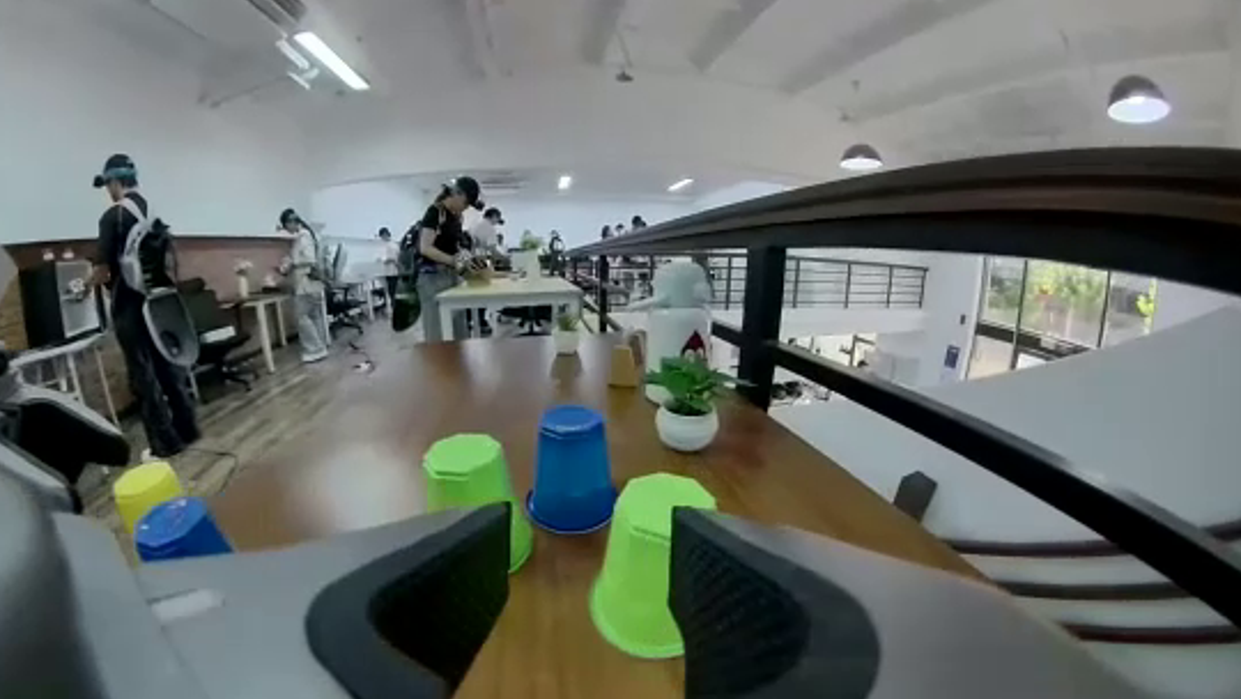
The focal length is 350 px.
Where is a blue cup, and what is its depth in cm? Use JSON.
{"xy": [575, 495], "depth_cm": 23.4}
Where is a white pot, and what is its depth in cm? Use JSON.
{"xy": [688, 433], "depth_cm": 32.2}
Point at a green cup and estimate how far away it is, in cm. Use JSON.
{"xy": [630, 592], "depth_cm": 14.7}
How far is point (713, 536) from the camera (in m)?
0.077
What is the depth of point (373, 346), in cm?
374.3
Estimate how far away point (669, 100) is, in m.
3.900
